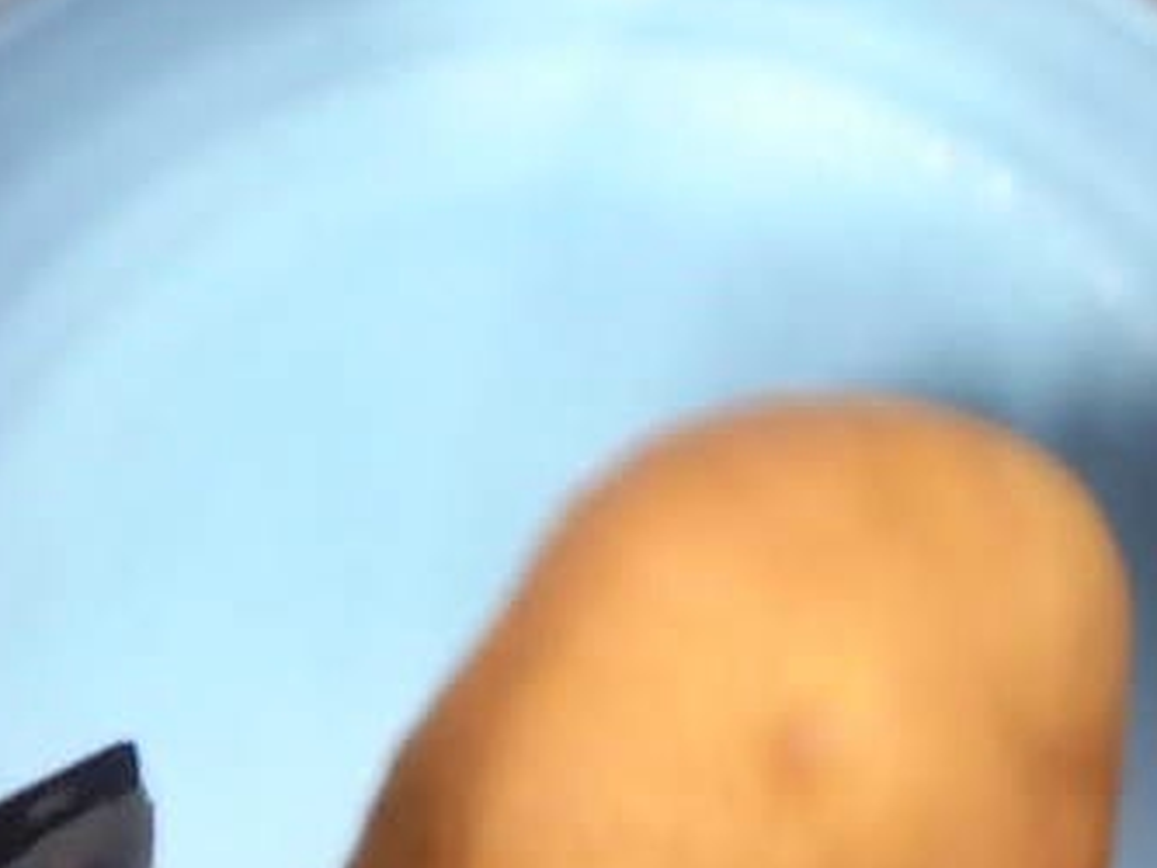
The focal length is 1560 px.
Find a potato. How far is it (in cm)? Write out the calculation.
Position in the image: (748, 841)
Edges: (352, 859), (1110, 859)
Span in the image = 1110 - 352 = 758 px
Physical span ≈ 5.9 cm
Depth = focal length * physical span / span in the image = 1560 * 5.9 / 758 = 12.1 cm
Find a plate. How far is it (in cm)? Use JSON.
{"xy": [265, 282], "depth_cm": 17.8}
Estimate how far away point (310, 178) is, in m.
0.18
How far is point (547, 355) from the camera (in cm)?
17.5
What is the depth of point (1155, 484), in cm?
16.6
